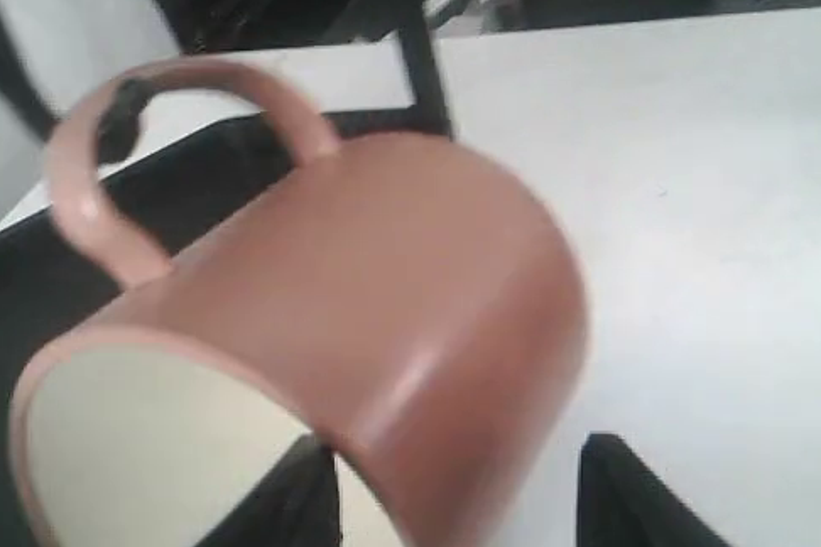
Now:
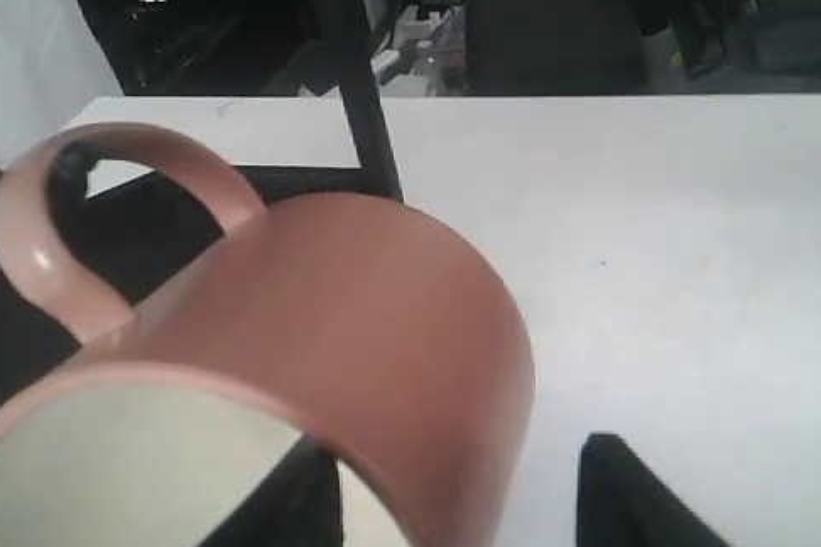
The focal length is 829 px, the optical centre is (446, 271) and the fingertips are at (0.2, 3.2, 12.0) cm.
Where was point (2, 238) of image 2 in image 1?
[55, 185]
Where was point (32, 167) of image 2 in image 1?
[84, 111]
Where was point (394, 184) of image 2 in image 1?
[448, 121]
